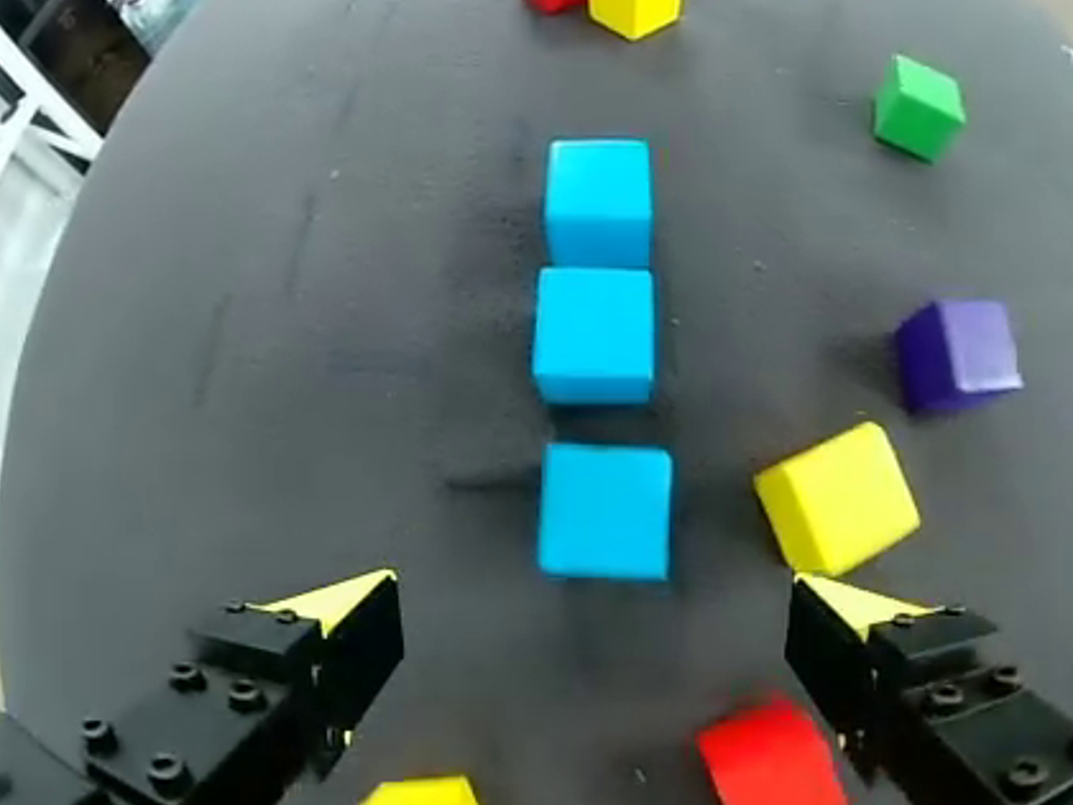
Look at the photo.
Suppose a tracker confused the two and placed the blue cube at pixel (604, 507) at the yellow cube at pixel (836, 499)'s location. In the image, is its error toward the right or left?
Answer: right
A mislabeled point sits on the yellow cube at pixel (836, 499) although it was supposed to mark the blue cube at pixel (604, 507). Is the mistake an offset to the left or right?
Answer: right
